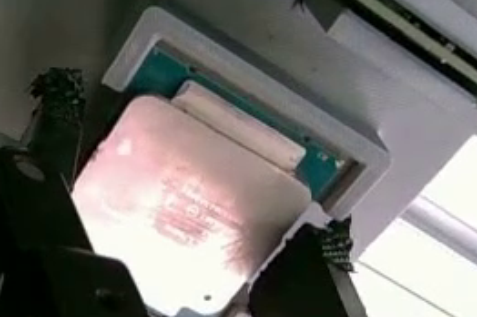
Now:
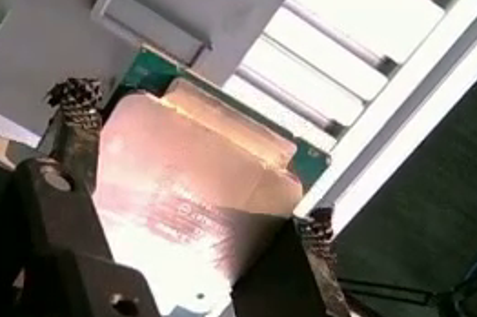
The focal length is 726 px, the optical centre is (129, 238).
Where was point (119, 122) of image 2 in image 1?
moved
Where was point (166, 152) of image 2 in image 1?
moved
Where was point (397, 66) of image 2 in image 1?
out of view
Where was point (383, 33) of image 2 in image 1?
out of view
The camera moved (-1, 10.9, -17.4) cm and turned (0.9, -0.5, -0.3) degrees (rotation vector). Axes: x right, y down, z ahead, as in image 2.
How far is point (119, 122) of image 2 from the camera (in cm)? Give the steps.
Match in image 1: it moved, so can't triangulate
Depth ≈ 13.6 cm
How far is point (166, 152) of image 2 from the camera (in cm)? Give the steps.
Match in image 1: it moved, so can't triangulate
Depth ≈ 13.9 cm
